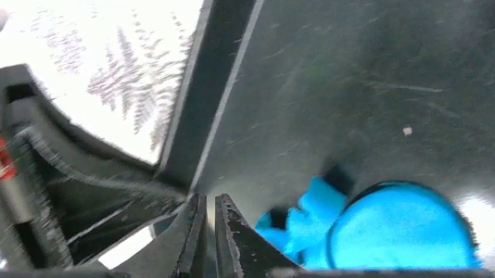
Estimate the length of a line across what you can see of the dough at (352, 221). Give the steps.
Physical size ≈ 10.2 cm
Opposite edges: (258, 221), (467, 221)
Size in the image = 467 - 258 = 209 px
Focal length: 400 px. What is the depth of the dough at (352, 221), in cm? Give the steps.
Distance = focal length × physical size / size in the image = 400 × 10.2 / 209 = 19.5 cm
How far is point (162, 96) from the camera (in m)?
0.26
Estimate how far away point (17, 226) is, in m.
0.18
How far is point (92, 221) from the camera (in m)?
0.22
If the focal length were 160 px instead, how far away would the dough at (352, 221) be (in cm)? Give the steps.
Distance = focal length × physical size / size in the image = 160 × 10.2 / 209 = 7.8 cm
